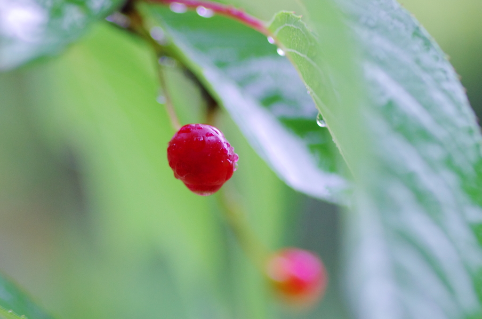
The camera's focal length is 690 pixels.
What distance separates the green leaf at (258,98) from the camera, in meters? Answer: approximately 0.098 meters
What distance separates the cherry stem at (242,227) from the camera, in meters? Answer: approximately 0.125 meters
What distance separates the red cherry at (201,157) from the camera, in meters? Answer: approximately 0.087 meters
